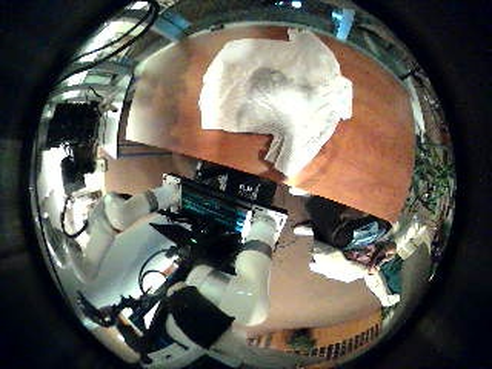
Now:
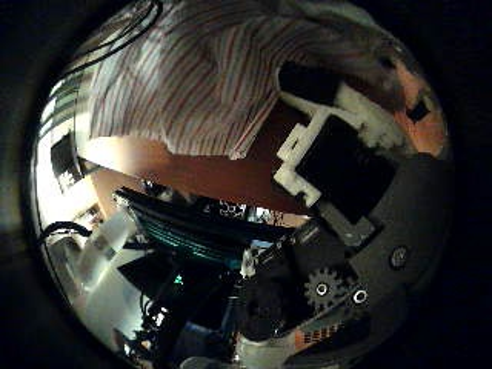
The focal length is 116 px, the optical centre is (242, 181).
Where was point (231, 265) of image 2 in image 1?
[237, 228]
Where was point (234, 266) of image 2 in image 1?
[238, 229]
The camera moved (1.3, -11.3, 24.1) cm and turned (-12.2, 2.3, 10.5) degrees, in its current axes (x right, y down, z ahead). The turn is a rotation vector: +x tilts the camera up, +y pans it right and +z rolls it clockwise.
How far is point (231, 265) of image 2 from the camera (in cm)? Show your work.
Match in image 1: (237, 228)
Lens distortion: too large to triangulate
Depth ≈ 24.5 cm
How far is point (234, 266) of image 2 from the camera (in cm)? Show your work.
Match in image 1: (238, 229)
Lens distortion: too large to triangulate
Depth ≈ 24.6 cm
